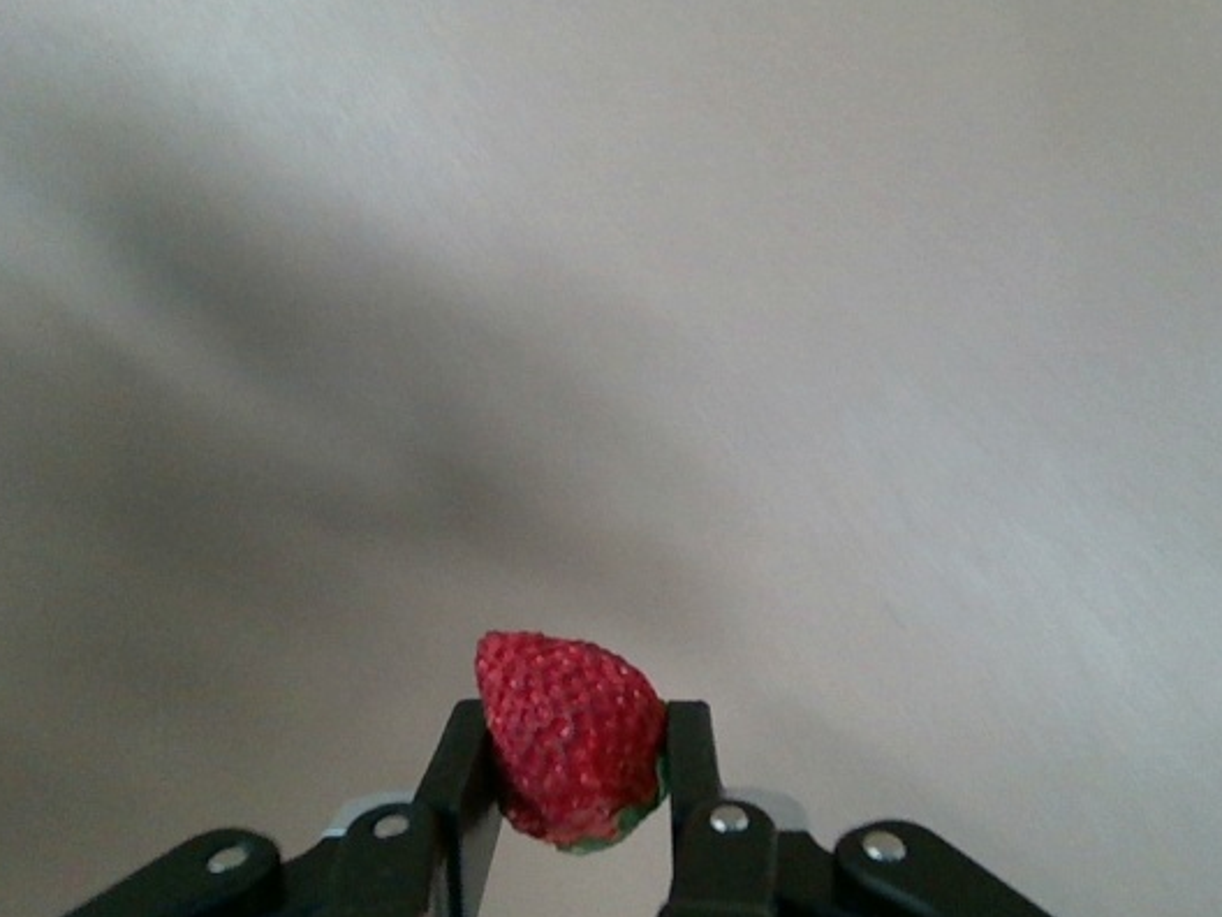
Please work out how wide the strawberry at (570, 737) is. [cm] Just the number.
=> 2.7
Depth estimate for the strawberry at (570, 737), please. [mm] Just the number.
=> 134
